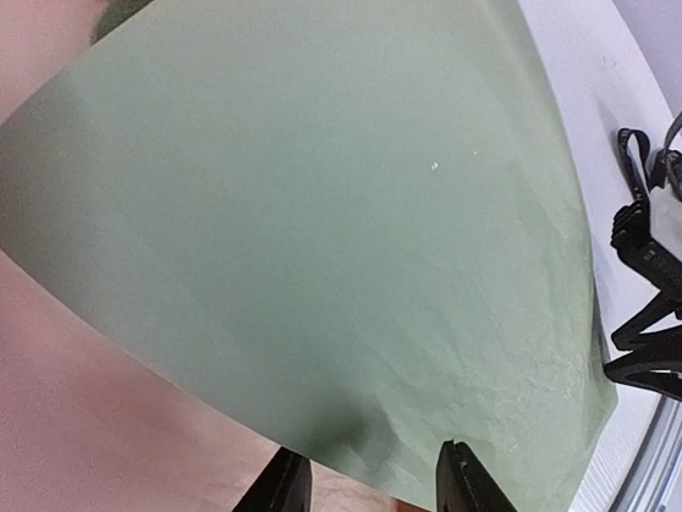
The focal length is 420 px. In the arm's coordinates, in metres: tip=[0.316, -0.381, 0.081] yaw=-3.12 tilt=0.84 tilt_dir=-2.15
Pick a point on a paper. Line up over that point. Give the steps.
Paper: pixel (298, 187)
Where the gripper would land: (293, 416)
Offset right in the picture ≈ -0.003 m
Offset up in the picture ≈ 0.085 m
Picture right, in the arm's axes = (cos(yaw), sin(yaw)) = (cos(-3.12), sin(-3.12)) = (-1.000, -0.022)
Picture up, in the arm's axes = (-sin(yaw), cos(yaw)) = (0.022, -1.000)
Move = offset right × picture right + offset up × picture up = -0.003 × (-1.000, -0.022) + 0.085 × (0.022, -1.000) = (0.005, -0.085) m
Goal = tip + move = (0.316, -0.381) + (0.005, -0.085) = (0.321, -0.466) m
Distance to move = √(0.005² + (-0.085)²) = 0.085 m
Lined up before moving (within 0.02 m)? 0.085 ≥ 0.02, so no
